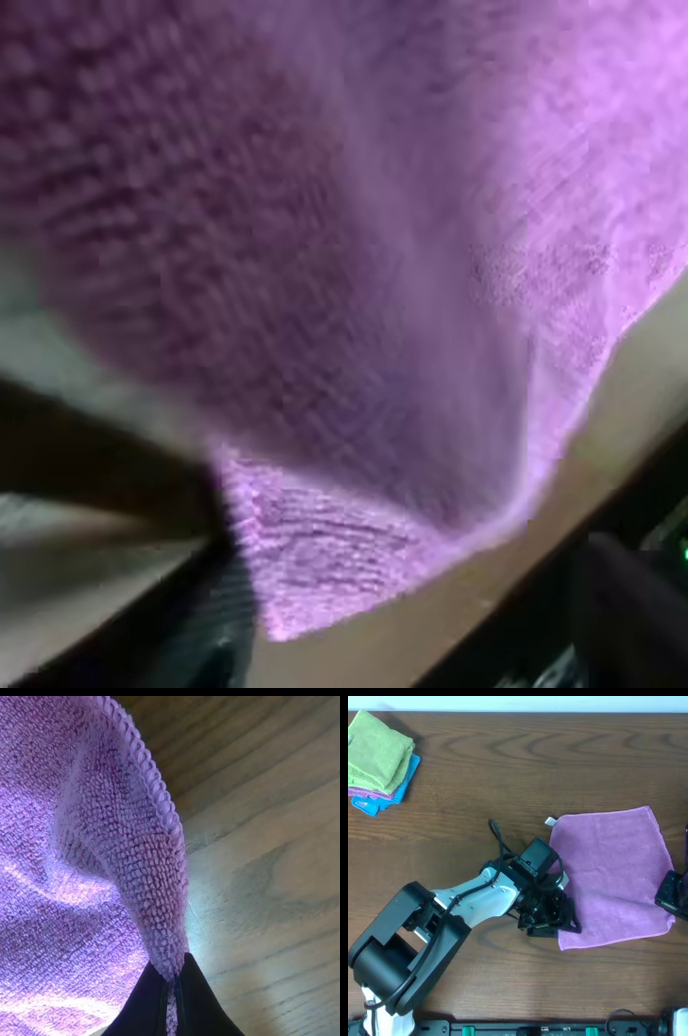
In the wrist camera frame, the gripper points at the cloth near (x=369, y=212) by going up.
The lateral offset of the cloth near (x=369, y=212) from the gripper fingertips is 0.4 cm to the left.
